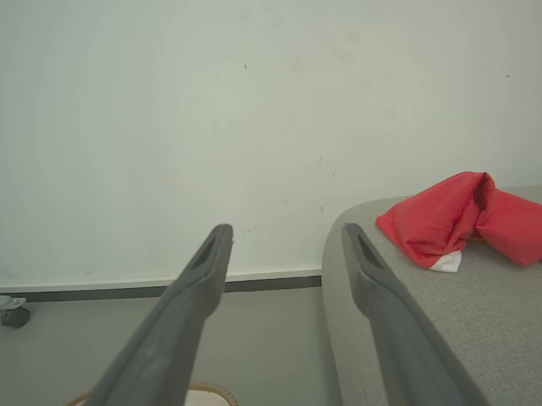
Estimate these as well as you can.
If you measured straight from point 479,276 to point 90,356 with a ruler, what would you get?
roughly 83.7 cm
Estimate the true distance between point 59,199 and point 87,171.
Straight line: 12.0 cm.
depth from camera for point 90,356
Roughly 67.3 cm.
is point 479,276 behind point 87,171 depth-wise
no
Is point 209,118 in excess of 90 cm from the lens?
no
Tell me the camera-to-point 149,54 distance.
Estimated at 58.7 cm.
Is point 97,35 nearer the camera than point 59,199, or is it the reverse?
Point 97,35 is nearer the lens.
